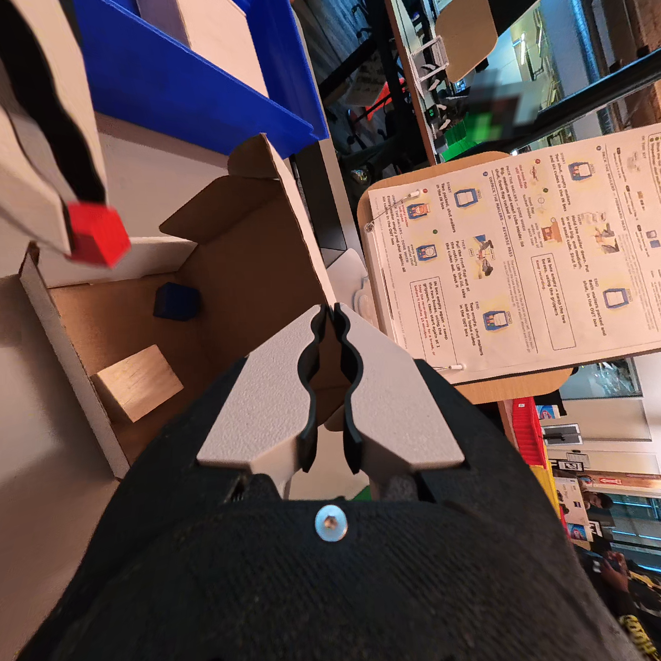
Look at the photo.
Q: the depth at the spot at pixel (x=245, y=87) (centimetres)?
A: 24.7
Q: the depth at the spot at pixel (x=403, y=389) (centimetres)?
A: 8.3
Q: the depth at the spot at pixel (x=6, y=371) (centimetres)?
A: 16.9
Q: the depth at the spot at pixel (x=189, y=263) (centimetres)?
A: 24.5
